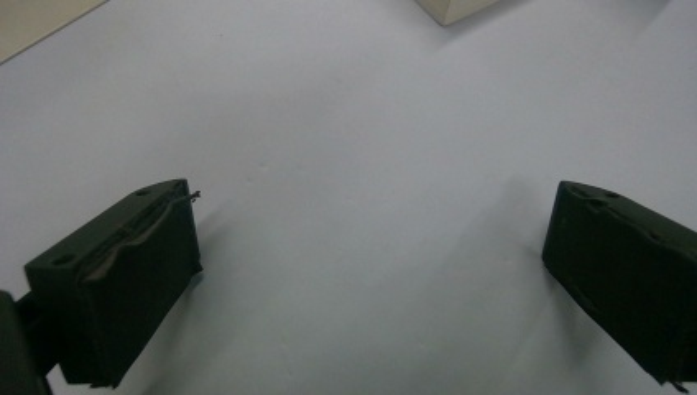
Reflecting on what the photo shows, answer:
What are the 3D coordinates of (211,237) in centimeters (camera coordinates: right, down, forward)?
(-3.7, 1.1, 9.7)

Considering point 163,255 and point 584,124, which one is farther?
point 584,124

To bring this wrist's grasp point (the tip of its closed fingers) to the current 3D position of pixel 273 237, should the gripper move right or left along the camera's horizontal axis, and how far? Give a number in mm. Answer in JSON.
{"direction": "left", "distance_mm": 31}

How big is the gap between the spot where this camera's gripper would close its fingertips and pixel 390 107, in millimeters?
36

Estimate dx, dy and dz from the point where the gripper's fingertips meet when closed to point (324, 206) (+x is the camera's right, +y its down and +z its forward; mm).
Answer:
(-17, -4, -11)

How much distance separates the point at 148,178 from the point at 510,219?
0.10 m

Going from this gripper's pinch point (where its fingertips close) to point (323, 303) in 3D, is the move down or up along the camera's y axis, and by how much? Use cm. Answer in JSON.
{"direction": "down", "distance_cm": 2.1}

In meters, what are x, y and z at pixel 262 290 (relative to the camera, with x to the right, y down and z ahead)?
(-0.022, 0.024, 0.092)

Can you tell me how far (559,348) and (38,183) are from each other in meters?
0.15

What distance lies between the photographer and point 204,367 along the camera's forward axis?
8.4 centimetres

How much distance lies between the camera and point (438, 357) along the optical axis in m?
0.09

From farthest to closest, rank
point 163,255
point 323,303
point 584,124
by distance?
point 584,124
point 323,303
point 163,255

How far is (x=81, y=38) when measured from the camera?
0.406ft

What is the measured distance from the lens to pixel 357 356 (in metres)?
0.09

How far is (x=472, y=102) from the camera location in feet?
0.38

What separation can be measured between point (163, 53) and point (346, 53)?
0.06m

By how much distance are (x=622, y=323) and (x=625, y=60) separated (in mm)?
105

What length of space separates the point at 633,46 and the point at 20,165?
208mm

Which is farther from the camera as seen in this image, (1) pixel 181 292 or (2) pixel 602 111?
(2) pixel 602 111

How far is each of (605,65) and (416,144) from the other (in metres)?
0.08

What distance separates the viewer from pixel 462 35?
129 millimetres

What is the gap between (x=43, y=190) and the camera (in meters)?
0.10

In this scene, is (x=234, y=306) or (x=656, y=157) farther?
(x=656, y=157)

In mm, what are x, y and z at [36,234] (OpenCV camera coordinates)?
(-84, 10, 96)

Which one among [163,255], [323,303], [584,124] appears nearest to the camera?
[163,255]

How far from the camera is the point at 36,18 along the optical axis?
0.413 ft

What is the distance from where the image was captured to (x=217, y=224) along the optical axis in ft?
0.32
